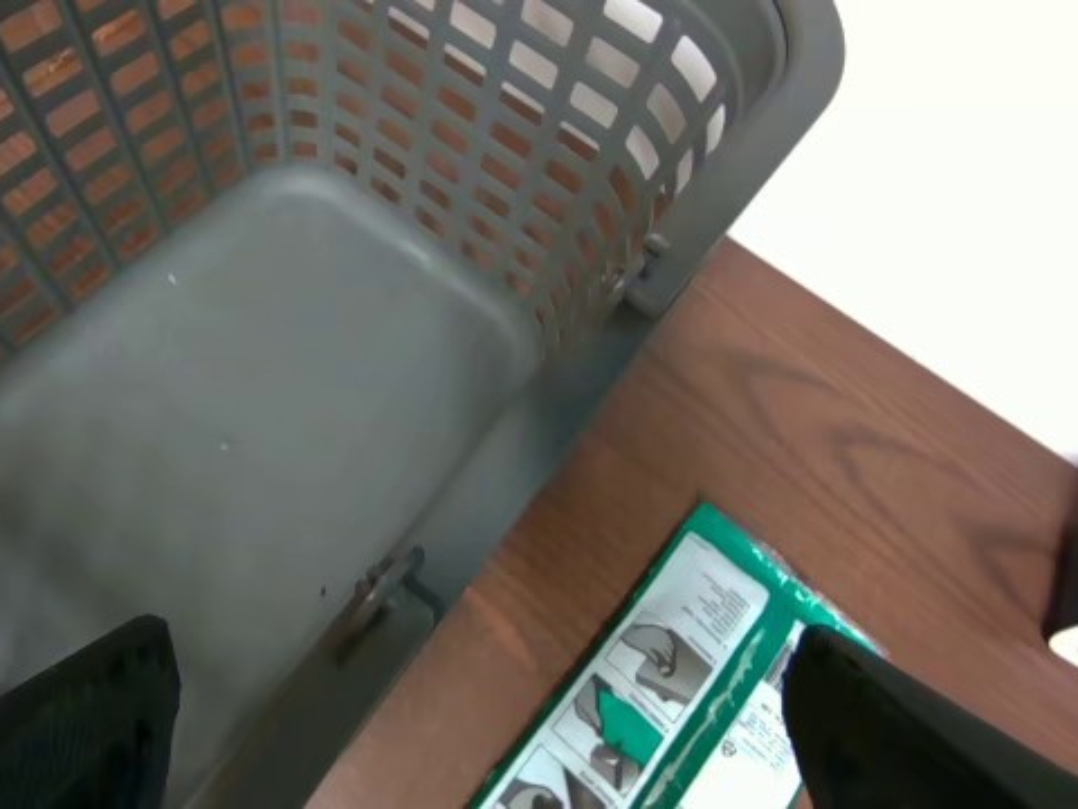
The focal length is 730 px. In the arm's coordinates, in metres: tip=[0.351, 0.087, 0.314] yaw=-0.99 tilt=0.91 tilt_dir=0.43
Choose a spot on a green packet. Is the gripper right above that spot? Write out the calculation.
Green packet: pixel (656, 738)
Where the gripper would land: (370, 729)
Offset right in the image ≈ 0.152 m
Offset up in the image ≈ -0.003 m
Image right, in the arm's axes = (cos(yaw), sin(yaw)) = (cos(-0.99), sin(-0.99)) = (0.549, -0.836)
Image up, in the arm's axes = (-sin(yaw), cos(yaw)) = (0.836, 0.549)
Move = offset right × image right + offset up × image up = 0.152 × (0.549, -0.836) + (-0.003) × (0.836, 0.549) = (0.081, -0.129) m
New position = tip + move = (0.351, 0.087) + (0.081, -0.129) = (0.432, -0.042) m
Length of the move = √(0.081² + (-0.129)²) = 0.152 m
Lined up (within 0.02 m)? 0.152 ≥ 0.02, so no
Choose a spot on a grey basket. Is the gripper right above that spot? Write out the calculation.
Grey basket: pixel (439, 171)
Where the gripper would land: (370, 729)
Offset right in the image ≈ 0.015 m
Offset up in the image ≈ 0.304 m
Image right, in the arm's axes = (cos(yaw), sin(yaw)) = (cos(-0.99), sin(-0.99)) = (0.549, -0.836)
Image up, in the arm's axes = (-sin(yaw), cos(yaw)) = (0.836, 0.549)
Move = offset right × image right + offset up × image up = 0.015 × (0.549, -0.836) + 0.304 × (0.836, 0.549) = (0.262, 0.154) m
New position = tip + move = (0.351, 0.087) + (0.262, 0.154) = (0.613, 0.241) m
Length of the move = √(0.262² + 0.154²) = 0.304 m
Lined up (within 0.02 m)? 0.304 ≥ 0.02, so no
